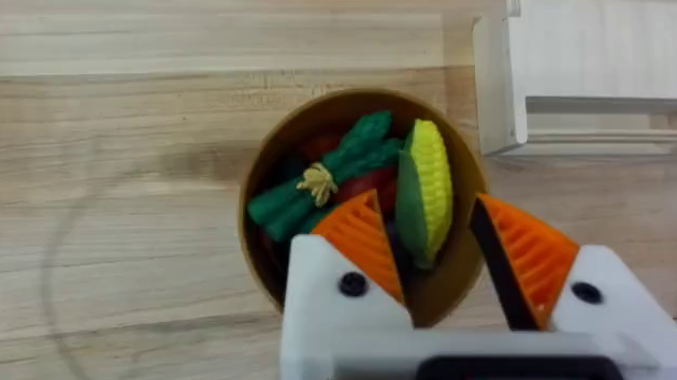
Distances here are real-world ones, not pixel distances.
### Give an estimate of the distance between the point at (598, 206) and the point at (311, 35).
about 28.5 cm

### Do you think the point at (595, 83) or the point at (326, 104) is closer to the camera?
the point at (326, 104)

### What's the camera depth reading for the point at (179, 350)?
about 27.9 cm

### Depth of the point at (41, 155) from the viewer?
about 27.8 cm

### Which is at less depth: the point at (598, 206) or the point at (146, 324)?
the point at (146, 324)

